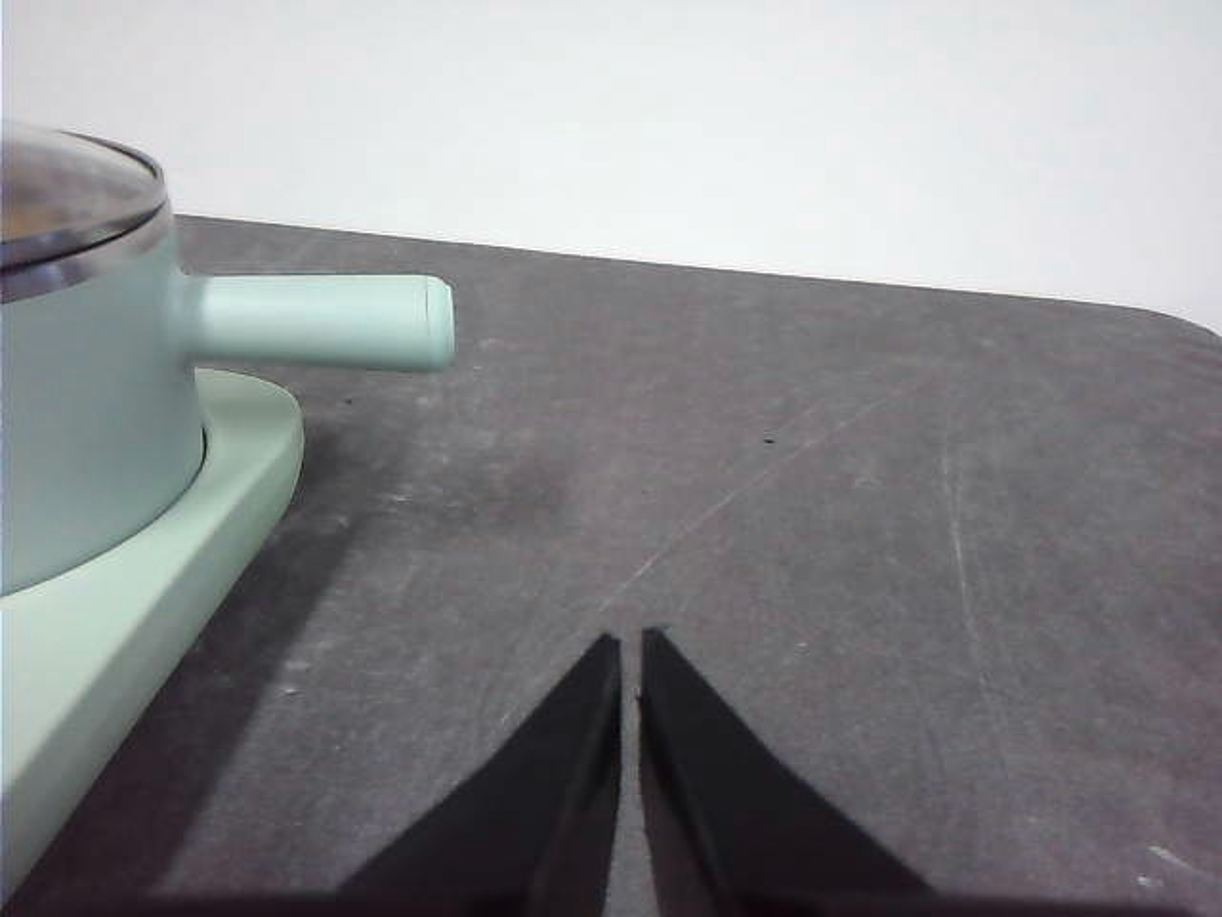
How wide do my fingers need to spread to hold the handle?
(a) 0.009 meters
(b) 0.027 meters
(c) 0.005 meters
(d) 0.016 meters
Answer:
(b) 0.027 meters
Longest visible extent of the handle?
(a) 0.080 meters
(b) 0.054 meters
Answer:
(a) 0.080 meters
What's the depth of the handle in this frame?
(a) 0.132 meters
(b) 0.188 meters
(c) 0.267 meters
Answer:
(c) 0.267 meters
